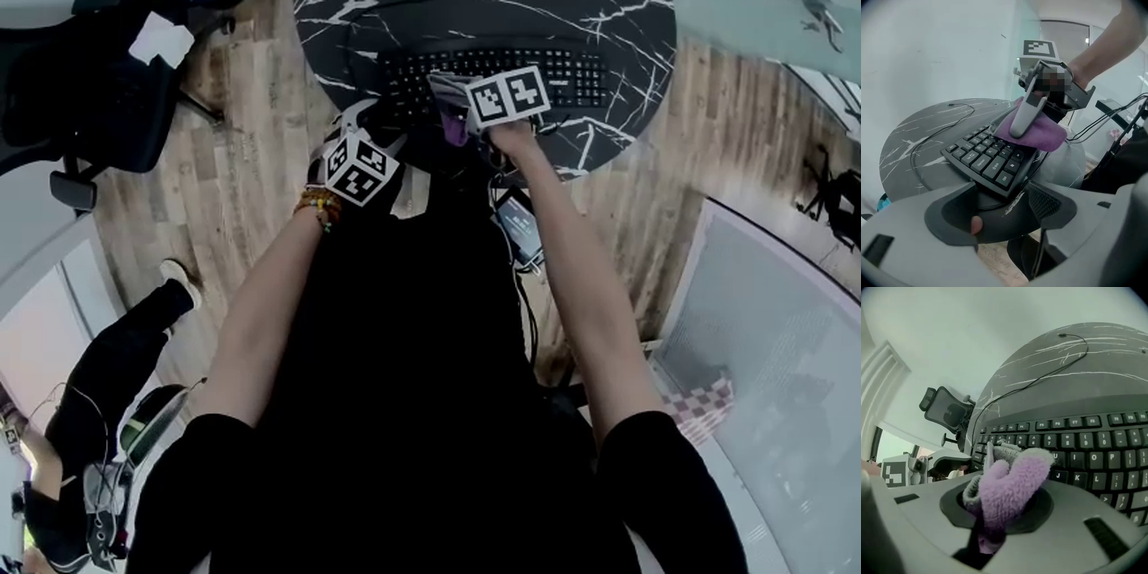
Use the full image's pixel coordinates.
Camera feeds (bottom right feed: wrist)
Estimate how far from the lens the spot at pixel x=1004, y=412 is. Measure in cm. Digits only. 20.1
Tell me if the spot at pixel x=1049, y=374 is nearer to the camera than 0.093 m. Nope
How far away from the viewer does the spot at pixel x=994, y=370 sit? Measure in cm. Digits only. 67.2
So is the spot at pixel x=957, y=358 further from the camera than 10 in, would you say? Yep
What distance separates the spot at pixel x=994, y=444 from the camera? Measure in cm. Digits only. 14.6
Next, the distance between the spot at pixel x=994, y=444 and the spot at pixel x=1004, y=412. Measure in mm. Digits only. 90
